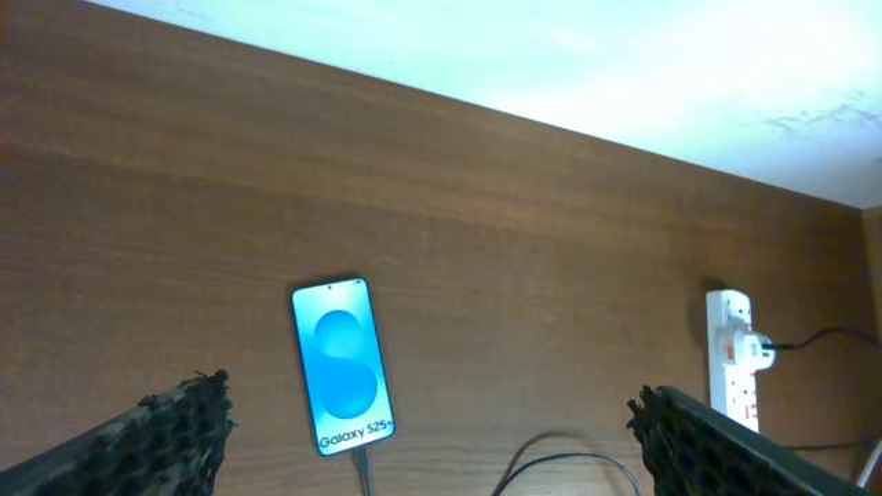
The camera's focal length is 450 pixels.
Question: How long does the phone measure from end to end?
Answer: Looks like 0.157 m.

